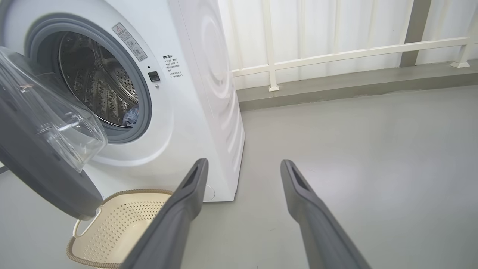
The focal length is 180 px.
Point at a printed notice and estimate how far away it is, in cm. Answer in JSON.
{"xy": [171, 62], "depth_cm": 36.4}
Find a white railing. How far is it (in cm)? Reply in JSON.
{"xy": [317, 60], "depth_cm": 107.8}
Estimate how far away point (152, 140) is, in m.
0.502
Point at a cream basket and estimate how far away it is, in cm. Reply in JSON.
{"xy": [98, 249], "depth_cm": 51.1}
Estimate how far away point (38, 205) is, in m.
0.816
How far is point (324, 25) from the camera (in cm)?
101.0
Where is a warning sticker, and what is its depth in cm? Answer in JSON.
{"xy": [118, 28], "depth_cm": 35.4}
